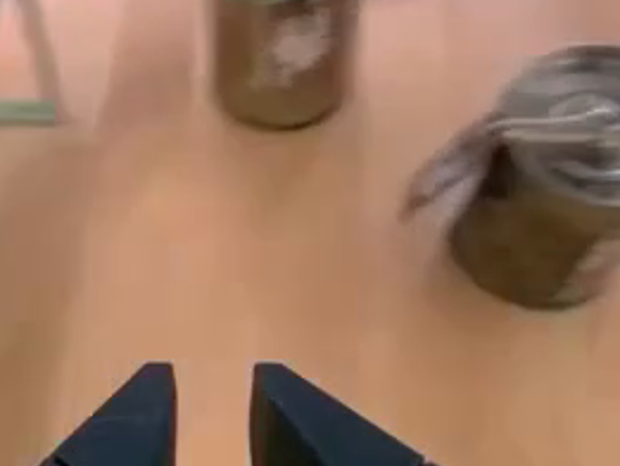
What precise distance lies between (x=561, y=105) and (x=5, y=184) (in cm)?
26.3

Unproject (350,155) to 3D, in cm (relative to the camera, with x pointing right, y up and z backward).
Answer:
(1.9, 4.0, -41.3)

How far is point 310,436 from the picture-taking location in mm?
81

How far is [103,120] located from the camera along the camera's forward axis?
1.361 feet

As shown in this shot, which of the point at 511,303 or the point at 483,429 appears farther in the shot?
the point at 511,303

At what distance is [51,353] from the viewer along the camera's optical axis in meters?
0.344

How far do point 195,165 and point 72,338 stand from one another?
4.47 inches

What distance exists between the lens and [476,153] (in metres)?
0.323

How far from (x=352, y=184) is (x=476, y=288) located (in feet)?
0.257

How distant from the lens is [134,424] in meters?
0.080

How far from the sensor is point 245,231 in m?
0.385

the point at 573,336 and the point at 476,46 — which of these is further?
the point at 476,46

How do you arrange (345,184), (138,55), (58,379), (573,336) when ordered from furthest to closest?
(138,55) → (345,184) → (573,336) → (58,379)

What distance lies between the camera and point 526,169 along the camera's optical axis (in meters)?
0.311

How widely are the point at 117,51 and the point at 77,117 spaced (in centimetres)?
5.2

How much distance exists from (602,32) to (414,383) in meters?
0.237

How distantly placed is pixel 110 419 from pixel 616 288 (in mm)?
343

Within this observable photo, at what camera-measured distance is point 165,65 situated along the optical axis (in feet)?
1.435

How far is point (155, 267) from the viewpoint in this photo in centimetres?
37.1

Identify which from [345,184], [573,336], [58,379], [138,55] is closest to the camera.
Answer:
[58,379]

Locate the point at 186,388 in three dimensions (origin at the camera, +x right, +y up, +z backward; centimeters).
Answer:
(-5.6, -7.0, -34.2)

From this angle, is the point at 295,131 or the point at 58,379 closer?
the point at 58,379

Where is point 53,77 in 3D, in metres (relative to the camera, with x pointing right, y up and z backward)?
(-0.135, 0.083, -0.391)
